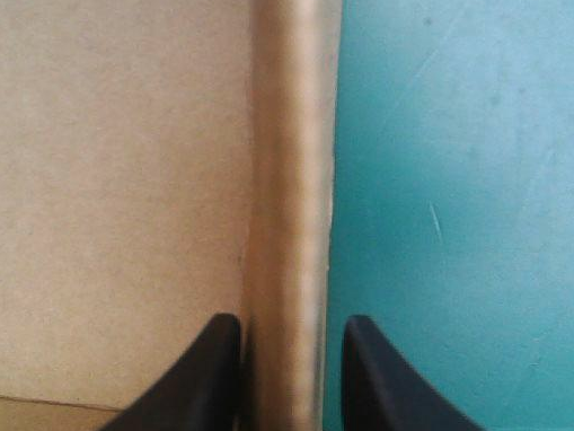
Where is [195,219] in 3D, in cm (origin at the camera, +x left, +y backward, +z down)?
(2.8, -17.0, 0.1)

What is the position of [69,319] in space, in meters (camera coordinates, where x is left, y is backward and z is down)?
(0.071, -0.184, 0.034)

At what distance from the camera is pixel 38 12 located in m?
0.160

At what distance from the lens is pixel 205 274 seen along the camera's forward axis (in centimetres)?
17.4

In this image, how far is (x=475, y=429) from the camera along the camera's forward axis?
79mm

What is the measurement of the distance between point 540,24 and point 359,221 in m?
0.071

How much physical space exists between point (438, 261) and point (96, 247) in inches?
4.15

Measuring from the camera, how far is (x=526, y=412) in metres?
0.173

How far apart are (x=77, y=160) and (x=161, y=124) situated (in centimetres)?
2.9

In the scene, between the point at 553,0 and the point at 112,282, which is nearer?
the point at 553,0

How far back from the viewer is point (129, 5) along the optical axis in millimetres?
156

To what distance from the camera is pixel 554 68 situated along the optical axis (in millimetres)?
147

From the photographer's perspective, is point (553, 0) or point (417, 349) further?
point (417, 349)

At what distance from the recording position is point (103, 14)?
158 mm

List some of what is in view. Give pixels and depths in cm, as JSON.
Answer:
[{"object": "teal-green cover", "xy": [489, 190], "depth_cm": 15.7}]

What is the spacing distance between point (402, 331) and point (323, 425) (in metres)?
0.042

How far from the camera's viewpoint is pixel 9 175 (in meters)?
0.174
